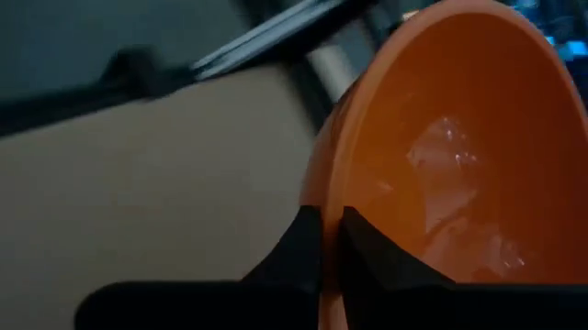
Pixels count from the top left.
In terms of distance to the camera, between the spot at (x=557, y=212) and the spot at (x=152, y=47) the larger belongs to the spot at (x=152, y=47).
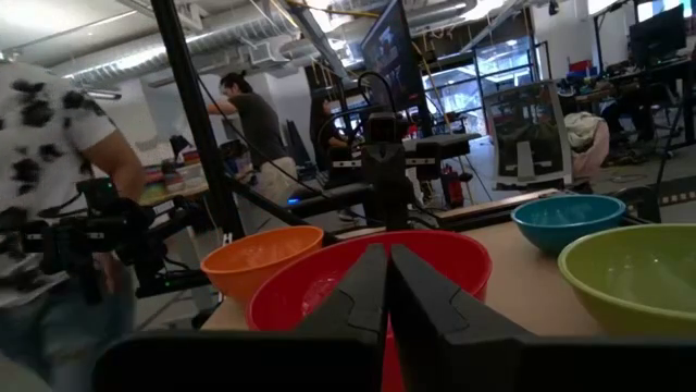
In terms of distance to the camera, between the spot at (x=512, y=134) and the spot at (x=571, y=247) the larger belongs to the spot at (x=512, y=134).
